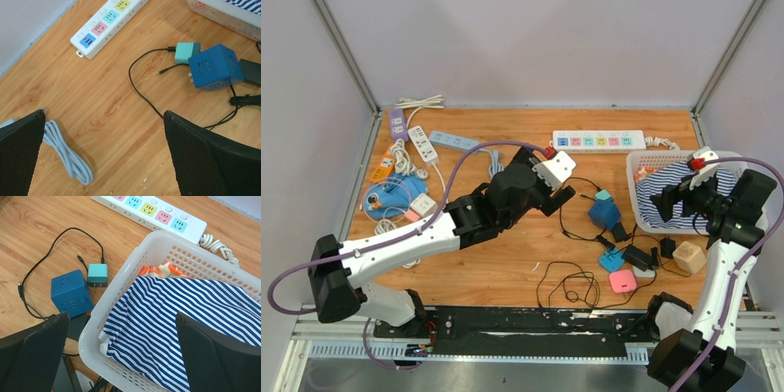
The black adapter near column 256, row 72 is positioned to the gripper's right.
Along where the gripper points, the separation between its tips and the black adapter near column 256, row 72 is 15.8 cm.
